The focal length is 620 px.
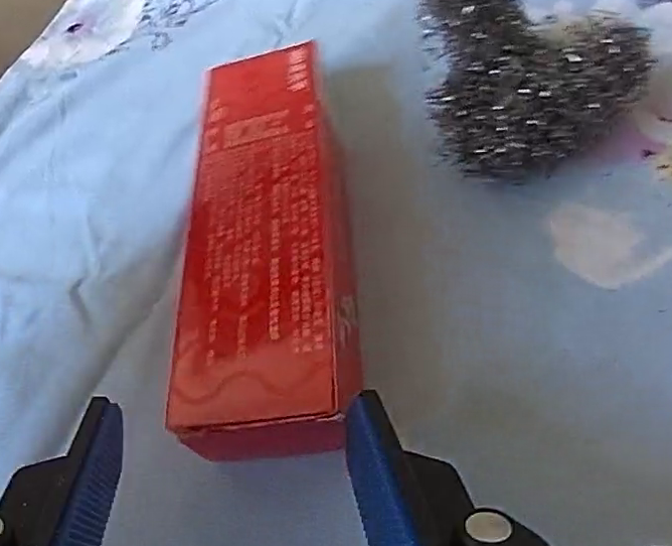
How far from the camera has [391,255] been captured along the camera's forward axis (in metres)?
0.173

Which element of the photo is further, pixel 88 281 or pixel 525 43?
pixel 88 281

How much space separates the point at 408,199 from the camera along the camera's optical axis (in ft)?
0.599

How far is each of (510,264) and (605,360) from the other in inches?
1.45

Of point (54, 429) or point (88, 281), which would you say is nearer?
point (54, 429)

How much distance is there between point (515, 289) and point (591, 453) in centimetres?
4.7

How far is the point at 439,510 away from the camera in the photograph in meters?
0.087

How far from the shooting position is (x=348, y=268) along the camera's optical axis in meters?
0.164

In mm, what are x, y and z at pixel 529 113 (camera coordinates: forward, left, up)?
(155, -52, 41)

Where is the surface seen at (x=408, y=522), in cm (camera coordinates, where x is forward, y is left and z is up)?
(8.3, -1.1, -3.5)

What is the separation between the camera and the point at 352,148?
0.200 meters

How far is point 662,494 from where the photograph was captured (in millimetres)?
116

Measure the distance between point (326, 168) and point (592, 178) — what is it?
0.077 metres

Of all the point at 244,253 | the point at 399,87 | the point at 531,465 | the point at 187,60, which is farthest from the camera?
the point at 187,60

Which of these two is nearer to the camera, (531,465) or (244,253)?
(531,465)

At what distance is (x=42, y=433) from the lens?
16.9cm

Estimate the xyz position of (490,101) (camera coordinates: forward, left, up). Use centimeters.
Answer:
(16.1, -4.3, 4.6)

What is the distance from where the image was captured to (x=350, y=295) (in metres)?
0.159

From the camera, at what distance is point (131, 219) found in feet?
0.700

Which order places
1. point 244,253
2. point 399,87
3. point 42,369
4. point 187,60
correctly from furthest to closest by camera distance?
point 187,60, point 399,87, point 42,369, point 244,253

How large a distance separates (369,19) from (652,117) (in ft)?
0.393

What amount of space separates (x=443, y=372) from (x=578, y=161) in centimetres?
7.6

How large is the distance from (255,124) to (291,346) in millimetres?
78
